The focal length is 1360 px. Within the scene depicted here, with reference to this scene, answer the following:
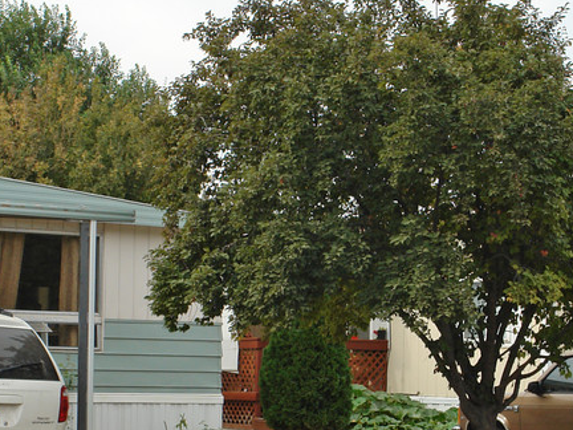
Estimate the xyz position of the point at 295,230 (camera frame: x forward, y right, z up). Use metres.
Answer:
(11.27, 0.07, -0.13)

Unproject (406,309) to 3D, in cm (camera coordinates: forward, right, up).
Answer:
(1140, 101, -80)

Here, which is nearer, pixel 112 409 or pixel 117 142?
pixel 112 409

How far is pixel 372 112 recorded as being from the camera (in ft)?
37.8

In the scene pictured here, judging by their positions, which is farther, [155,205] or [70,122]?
[70,122]

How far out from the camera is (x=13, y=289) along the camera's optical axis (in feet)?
54.8

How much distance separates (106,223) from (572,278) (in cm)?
721

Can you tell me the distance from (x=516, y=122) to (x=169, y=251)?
12.1ft

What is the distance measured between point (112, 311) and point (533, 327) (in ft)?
19.2

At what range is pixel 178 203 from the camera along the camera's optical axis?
1276 centimetres

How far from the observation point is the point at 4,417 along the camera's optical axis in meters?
11.6

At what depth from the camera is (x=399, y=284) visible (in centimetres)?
1108

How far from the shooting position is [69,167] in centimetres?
3057

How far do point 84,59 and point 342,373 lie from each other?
2498 centimetres

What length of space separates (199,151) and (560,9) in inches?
142

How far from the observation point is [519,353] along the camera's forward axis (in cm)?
1326

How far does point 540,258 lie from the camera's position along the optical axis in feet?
38.6

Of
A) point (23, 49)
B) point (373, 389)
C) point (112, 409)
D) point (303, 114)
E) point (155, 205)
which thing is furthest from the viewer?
point (23, 49)

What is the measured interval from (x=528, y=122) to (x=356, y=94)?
1458 mm

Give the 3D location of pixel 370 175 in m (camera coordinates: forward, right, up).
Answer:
(11.88, 0.74, 0.34)

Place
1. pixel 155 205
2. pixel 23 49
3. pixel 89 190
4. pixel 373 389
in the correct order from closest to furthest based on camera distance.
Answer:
1. pixel 155 205
2. pixel 373 389
3. pixel 89 190
4. pixel 23 49

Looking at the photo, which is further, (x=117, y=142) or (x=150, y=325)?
(x=117, y=142)

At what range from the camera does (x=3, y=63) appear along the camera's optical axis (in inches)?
1516
